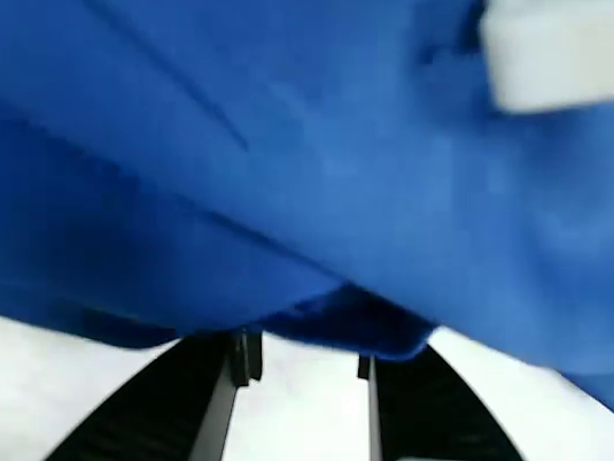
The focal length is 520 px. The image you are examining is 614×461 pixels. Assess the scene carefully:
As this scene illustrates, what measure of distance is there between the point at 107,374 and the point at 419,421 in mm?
94

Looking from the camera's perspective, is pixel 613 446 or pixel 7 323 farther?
pixel 613 446

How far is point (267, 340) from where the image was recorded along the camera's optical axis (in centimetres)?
14.7

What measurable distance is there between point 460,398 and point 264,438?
0.100 meters

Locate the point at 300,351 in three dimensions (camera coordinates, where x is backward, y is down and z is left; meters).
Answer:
(-0.151, 0.035, 0.002)

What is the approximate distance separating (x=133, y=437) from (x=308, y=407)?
0.093 meters

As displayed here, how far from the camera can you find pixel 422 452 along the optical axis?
0.083 m

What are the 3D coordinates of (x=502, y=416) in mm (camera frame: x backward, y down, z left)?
(-188, 67, -70)

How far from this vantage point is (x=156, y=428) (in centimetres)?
8.8

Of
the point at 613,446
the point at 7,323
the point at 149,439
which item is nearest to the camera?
the point at 149,439

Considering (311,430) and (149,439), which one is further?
(311,430)

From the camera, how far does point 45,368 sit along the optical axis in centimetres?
14.0

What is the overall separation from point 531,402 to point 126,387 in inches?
5.79

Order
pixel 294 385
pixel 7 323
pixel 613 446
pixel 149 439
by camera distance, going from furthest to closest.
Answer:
pixel 613 446, pixel 294 385, pixel 7 323, pixel 149 439

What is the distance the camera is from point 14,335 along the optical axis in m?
0.130

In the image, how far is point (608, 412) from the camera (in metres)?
0.197

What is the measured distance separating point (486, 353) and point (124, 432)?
0.383 ft

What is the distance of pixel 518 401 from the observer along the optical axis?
0.602ft

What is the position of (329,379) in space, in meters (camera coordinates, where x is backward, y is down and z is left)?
(-0.162, 0.047, -0.007)

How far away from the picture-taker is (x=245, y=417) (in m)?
0.168

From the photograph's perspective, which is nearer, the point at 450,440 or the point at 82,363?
the point at 450,440

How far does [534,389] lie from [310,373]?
3.17 inches

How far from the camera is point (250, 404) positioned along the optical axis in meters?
0.164
